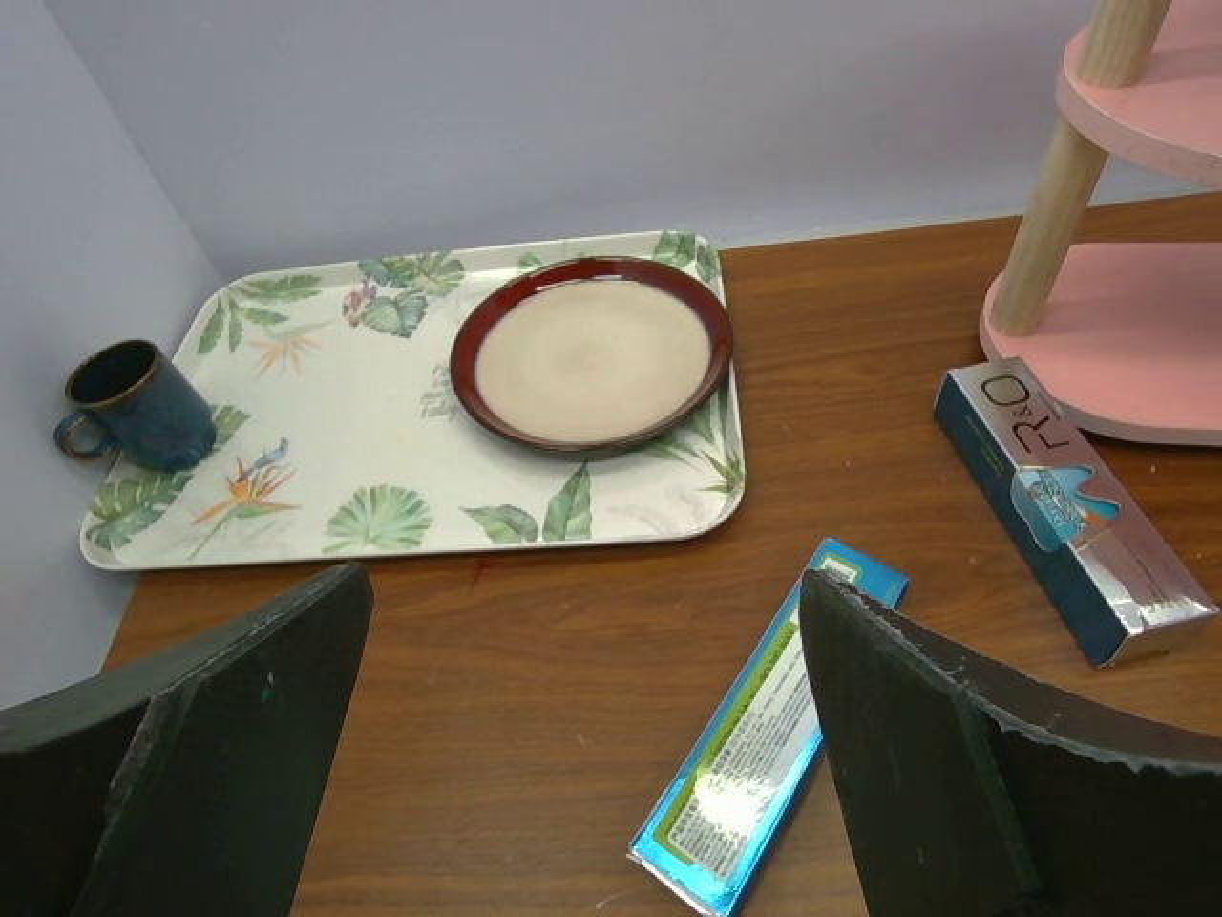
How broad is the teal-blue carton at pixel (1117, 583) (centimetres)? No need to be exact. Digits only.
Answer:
6
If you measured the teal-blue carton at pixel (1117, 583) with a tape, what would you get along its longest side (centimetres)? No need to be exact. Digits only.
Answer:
19
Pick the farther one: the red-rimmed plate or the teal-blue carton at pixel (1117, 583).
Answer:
red-rimmed plate
